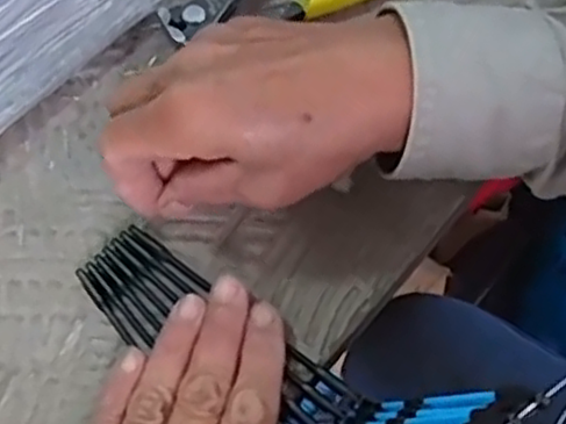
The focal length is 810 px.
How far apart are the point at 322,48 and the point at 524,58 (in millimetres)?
72

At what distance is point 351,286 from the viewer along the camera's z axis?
325mm

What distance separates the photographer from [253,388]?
290 millimetres

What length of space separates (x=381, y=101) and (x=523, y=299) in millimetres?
809

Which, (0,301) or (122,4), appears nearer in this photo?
(0,301)

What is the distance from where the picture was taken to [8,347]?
317mm

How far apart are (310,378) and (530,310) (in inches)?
30.37

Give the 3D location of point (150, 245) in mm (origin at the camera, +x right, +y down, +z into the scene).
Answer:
(-54, 13, 331)

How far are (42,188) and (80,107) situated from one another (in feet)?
0.141

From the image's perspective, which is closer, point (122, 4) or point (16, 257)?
point (16, 257)

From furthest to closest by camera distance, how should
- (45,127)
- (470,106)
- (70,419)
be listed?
(45,127) → (70,419) → (470,106)

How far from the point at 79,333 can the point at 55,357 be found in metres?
0.012

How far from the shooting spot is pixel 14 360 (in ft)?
1.034

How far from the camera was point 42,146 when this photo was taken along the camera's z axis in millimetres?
357

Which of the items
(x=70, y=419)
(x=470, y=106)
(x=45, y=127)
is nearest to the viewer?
(x=470, y=106)

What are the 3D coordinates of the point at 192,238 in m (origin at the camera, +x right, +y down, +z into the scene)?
(-0.037, 0.011, 0.336)

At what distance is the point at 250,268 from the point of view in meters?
0.331

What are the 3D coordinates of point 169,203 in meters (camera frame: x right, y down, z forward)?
(-0.046, -0.003, 0.330)

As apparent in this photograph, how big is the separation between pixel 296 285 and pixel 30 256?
0.109m

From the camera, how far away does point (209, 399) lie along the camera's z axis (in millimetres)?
287

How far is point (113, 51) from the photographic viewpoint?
380 mm

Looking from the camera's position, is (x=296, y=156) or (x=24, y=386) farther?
(x=24, y=386)

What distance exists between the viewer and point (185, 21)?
1.210 feet
